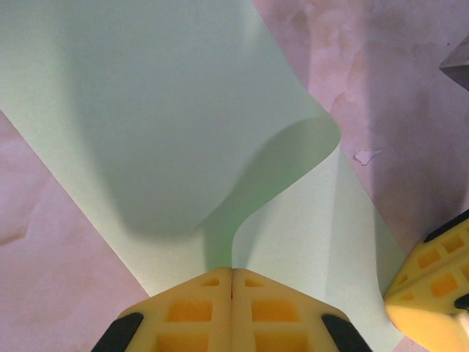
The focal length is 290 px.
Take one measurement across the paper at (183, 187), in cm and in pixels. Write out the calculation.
Real span ≈ 9.9 cm
Endpoints: (107, 241), (312, 99)
Span in the image = sqrt((312 - 107)^2 + (241 - 99)^2) = 249 px
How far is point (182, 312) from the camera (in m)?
0.073
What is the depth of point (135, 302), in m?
0.097
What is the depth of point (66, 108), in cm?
9.3
